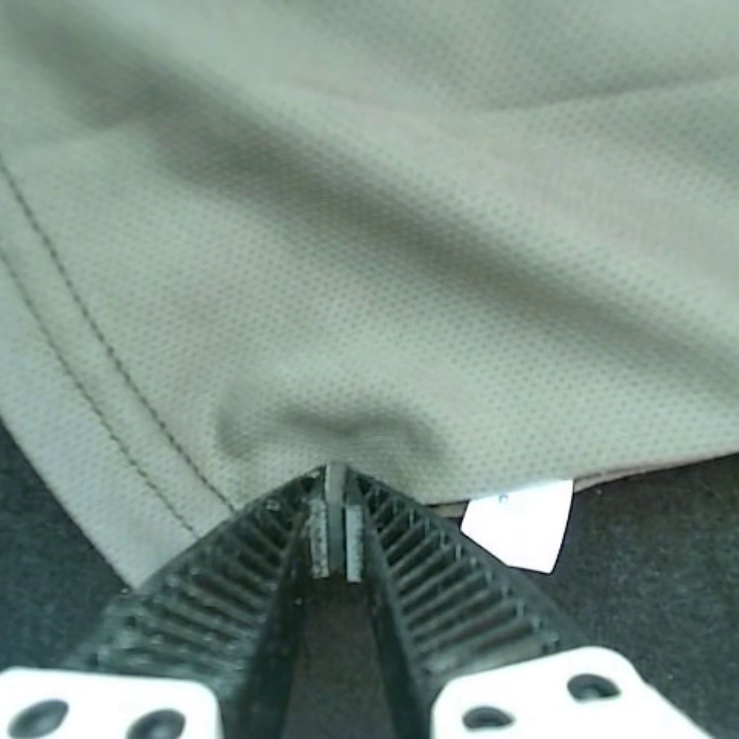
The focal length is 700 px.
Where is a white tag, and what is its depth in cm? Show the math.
Location: (522, 525)
Edge pixels: (466, 507), (564, 528)
Apparent span = √((564 − 466)² + (528 − 507)²) = 100 px
Physical span ≈ 2.3 cm
Distance from the camera = focal length × physical span / apparent span = 700 × 2.3 / 100 = 16.1 cm
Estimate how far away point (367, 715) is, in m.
0.149
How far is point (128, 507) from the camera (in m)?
0.143
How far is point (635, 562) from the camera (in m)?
0.154
